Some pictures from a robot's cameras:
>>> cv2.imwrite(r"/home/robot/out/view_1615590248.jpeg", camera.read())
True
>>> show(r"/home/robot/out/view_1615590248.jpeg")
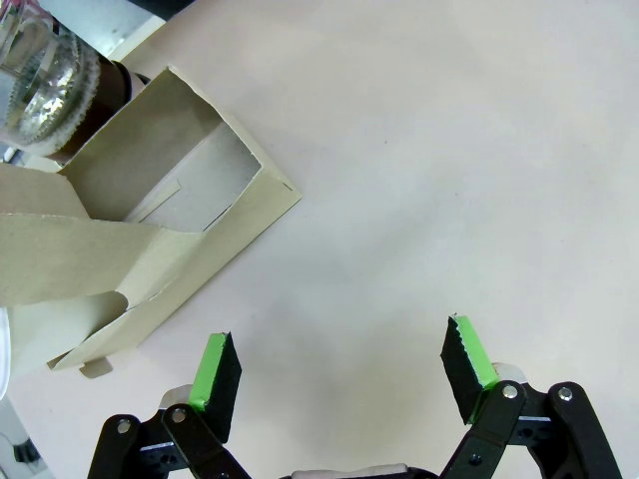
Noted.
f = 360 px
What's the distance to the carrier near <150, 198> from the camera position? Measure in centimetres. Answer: Its depth is about 26 centimetres.
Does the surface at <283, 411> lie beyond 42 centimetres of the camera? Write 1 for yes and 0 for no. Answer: 0
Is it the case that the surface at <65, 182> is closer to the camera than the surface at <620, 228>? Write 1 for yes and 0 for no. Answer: 1
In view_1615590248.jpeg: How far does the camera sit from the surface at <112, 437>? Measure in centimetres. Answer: I'd estimate 8 centimetres.
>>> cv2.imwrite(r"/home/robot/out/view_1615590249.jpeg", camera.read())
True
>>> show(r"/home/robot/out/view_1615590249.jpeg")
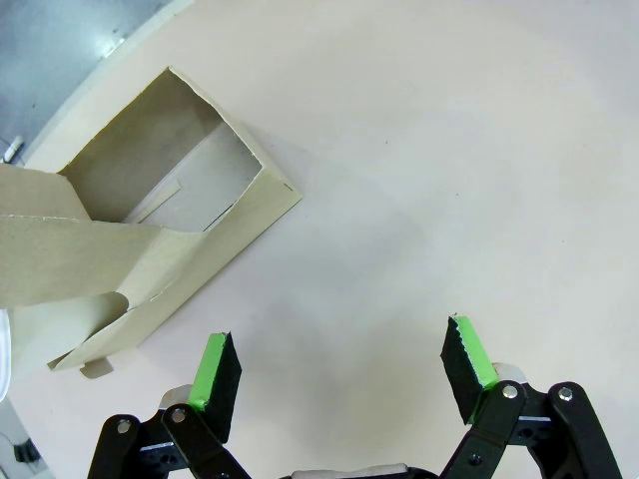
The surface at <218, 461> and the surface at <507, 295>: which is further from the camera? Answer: That would be the surface at <507, 295>.
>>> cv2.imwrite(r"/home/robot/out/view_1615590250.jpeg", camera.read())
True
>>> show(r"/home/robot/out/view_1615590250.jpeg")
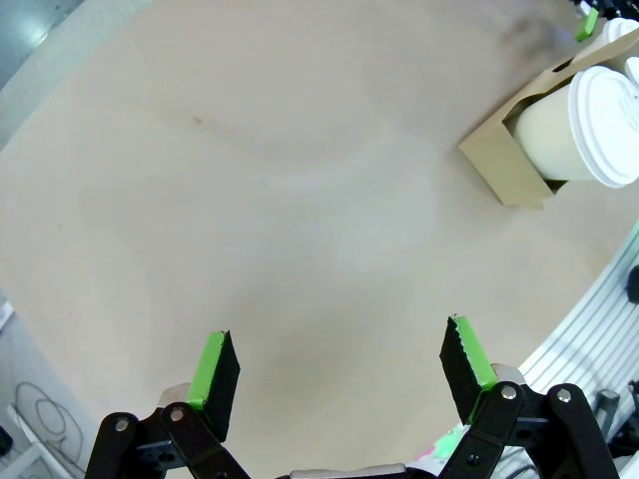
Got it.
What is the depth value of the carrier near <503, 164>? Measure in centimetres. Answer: Roughly 30 centimetres.
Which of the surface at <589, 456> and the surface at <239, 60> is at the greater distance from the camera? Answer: The surface at <239, 60>.
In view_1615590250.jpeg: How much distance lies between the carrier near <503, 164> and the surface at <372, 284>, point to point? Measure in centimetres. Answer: The distance is about 17 centimetres.
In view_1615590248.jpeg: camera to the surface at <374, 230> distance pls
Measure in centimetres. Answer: It's about 23 centimetres away.
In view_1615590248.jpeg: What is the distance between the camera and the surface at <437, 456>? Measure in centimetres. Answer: I'd estimate 22 centimetres.
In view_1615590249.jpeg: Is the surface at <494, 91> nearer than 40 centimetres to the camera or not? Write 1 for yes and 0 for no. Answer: 1
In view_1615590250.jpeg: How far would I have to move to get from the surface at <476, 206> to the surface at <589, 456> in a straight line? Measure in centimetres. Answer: It comes to 32 centimetres.
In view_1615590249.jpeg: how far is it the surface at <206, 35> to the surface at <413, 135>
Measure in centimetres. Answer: About 19 centimetres, straight-line.
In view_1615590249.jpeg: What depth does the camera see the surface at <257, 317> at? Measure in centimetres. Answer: The depth is 24 centimetres.
